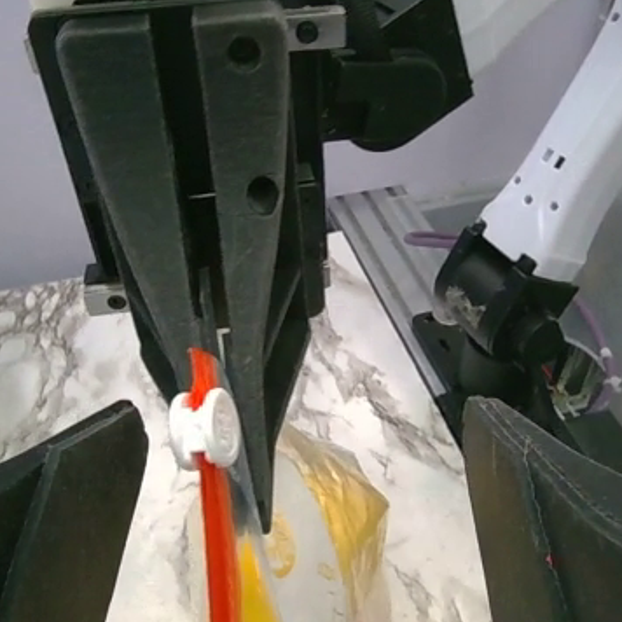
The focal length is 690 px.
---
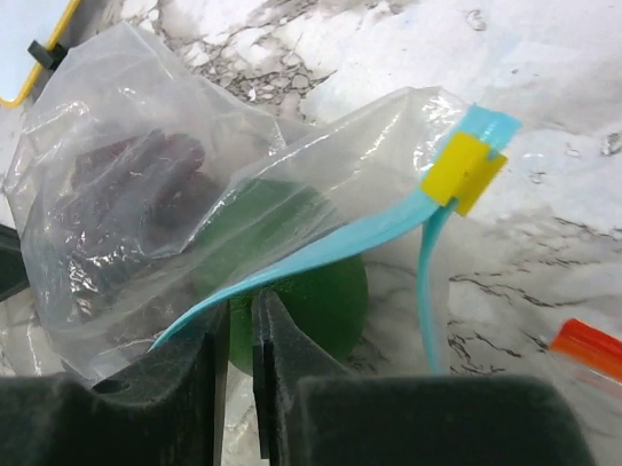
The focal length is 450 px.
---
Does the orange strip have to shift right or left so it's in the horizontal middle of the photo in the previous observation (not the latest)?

right

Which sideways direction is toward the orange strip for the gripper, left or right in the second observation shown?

right

